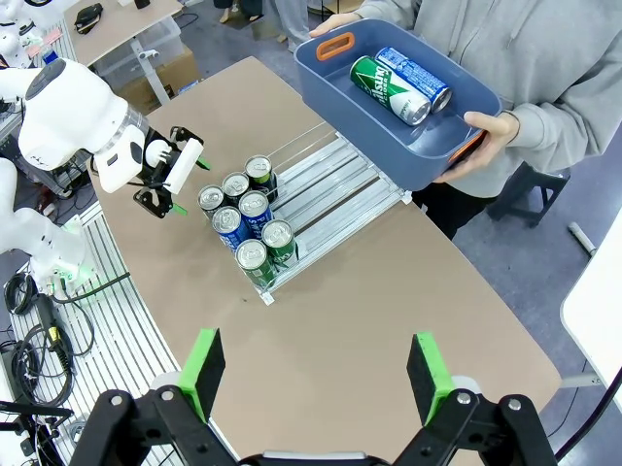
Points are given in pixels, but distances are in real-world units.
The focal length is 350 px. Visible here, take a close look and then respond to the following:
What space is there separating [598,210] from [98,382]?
2.615 m

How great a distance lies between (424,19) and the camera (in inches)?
21.38

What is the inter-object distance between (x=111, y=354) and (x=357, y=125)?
80.1cm

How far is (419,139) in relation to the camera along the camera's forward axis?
20.18 inches

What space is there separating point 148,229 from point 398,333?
592 mm

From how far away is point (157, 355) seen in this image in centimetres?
77.2

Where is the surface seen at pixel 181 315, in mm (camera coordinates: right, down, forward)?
(-264, 153, 671)

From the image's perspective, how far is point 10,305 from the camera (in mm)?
816

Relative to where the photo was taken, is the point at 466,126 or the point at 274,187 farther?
the point at 274,187

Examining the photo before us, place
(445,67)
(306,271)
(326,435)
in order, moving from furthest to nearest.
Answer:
(306,271)
(326,435)
(445,67)

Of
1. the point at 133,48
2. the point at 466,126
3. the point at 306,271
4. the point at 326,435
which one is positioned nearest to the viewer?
the point at 466,126

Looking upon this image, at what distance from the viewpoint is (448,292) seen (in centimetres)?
65.6

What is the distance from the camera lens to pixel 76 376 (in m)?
0.748

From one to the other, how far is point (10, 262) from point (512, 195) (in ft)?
9.639

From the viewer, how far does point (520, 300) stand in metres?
1.528

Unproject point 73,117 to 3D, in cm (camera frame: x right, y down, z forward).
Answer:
(-29.8, -15.4, 34.9)

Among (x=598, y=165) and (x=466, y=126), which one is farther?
(x=598, y=165)

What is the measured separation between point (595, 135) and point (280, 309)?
659mm

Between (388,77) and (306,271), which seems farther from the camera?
(306,271)

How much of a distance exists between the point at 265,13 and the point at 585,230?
2679 millimetres

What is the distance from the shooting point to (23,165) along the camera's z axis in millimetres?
1465

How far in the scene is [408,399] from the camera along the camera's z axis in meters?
0.584

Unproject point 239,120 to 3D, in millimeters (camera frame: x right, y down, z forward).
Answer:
(-182, -308, 854)
